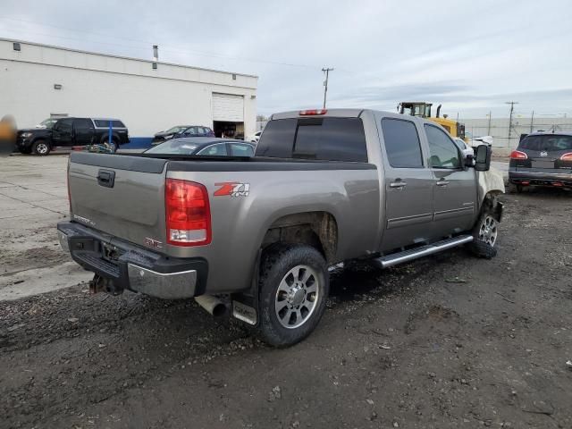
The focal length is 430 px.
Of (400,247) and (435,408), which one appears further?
(400,247)

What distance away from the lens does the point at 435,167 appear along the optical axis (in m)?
4.95

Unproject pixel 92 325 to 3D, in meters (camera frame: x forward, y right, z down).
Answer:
(3.77, -1.71, 0.98)

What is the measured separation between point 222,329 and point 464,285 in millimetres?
2968

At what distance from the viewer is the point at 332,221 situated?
12.3 ft

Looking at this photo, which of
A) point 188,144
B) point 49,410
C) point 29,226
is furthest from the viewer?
point 188,144

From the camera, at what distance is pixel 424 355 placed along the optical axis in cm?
344

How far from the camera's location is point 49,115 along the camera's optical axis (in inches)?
1030

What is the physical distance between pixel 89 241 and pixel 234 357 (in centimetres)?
151

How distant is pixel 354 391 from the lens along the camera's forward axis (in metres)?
2.93

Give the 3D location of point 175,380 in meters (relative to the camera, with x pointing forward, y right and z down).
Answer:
(3.01, -0.78, 1.17)

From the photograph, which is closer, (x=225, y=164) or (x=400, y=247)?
(x=225, y=164)

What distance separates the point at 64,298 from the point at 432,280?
4107 millimetres

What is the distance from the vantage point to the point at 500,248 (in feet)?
22.4

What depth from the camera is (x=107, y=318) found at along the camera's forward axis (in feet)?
12.9

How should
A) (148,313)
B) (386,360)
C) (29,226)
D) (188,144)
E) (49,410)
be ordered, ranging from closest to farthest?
1. (49,410)
2. (386,360)
3. (148,313)
4. (29,226)
5. (188,144)

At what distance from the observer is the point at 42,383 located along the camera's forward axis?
2906mm

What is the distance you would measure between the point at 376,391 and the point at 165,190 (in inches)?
77.0

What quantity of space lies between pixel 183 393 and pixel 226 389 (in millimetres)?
285

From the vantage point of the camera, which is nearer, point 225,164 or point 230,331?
point 225,164

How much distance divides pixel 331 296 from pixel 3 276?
147 inches

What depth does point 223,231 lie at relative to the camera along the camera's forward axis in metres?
2.88

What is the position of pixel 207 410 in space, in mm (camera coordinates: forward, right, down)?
(2695, -492, 1235)
